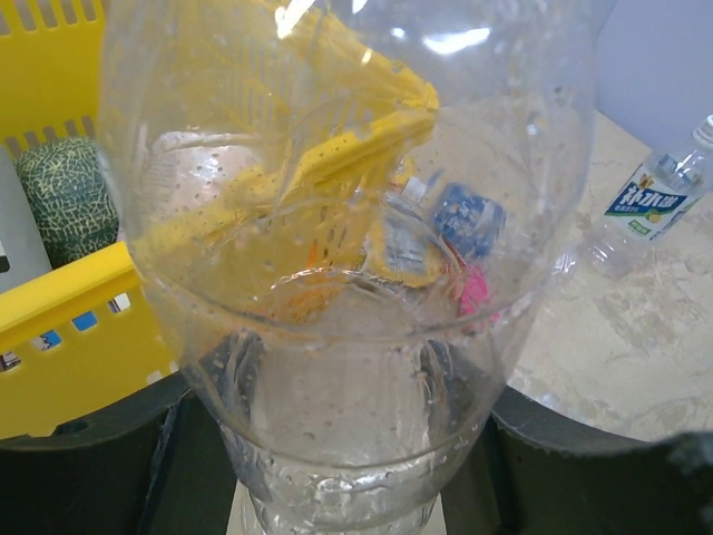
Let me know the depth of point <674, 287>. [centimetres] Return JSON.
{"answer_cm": 54.8}

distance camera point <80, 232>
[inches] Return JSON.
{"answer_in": 13.5}

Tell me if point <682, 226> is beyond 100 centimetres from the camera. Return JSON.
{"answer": false}

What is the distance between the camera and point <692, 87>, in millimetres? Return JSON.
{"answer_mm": 722}

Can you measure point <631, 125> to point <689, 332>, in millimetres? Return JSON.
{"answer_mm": 493}

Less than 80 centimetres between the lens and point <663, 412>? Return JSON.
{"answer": true}

